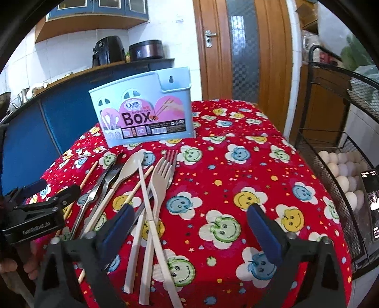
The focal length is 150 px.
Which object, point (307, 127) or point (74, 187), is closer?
point (74, 187)

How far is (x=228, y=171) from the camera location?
18.7cm

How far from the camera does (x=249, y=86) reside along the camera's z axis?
112.4 centimetres

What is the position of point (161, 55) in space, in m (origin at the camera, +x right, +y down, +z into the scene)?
(-0.257, -0.971, 1.004)

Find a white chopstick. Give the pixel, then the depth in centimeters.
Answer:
[151,221], 12.3 centimeters

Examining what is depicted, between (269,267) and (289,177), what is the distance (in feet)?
0.395

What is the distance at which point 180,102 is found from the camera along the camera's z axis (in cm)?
22.3

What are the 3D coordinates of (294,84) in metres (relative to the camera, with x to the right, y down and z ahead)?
(0.932, -0.715, 0.905)

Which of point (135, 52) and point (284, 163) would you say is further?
point (135, 52)

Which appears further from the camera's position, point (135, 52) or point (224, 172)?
point (135, 52)

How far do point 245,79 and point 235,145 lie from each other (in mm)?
1227

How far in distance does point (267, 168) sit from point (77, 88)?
794 millimetres

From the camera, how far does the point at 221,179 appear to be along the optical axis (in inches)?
7.01

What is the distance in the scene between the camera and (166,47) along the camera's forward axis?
43.09 inches

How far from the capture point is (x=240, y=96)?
121.7cm

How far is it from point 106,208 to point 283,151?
0.280 metres

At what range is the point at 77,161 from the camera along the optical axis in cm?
23.7

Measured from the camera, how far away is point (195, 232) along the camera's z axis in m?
0.128
